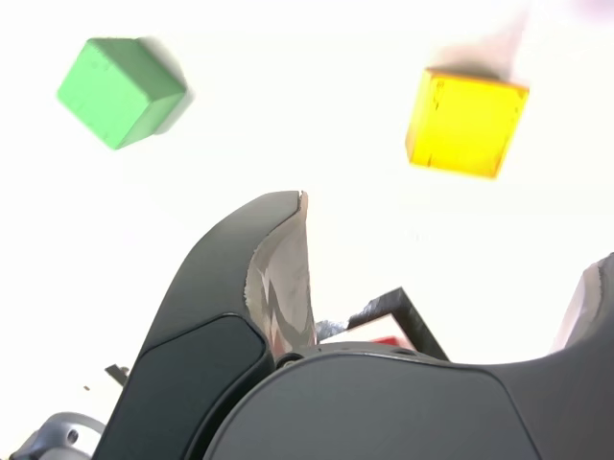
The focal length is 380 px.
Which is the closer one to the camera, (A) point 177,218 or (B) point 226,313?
(B) point 226,313

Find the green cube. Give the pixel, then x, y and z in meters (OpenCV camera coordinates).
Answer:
(120, 91), at (-0.092, -0.070, 0.185)

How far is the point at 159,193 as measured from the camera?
254 mm

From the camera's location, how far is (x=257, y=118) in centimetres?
21.9

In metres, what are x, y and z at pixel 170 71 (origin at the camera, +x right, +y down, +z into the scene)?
(-0.078, -0.092, 0.216)

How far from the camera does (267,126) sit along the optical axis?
0.723 ft

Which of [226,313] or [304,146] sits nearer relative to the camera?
[226,313]

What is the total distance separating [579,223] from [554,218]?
0.014 meters

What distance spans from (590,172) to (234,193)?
20.4 centimetres

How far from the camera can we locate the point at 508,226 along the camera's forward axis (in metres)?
0.220

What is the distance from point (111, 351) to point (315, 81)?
0.973ft

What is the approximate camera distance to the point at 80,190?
0.869 ft

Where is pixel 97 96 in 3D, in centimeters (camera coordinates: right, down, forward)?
(-10.5, -6.8, 18.9)

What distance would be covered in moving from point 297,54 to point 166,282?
19.2 centimetres

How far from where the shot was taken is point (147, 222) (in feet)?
0.875

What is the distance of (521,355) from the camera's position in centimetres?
25.8

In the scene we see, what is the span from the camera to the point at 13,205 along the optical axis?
282 millimetres
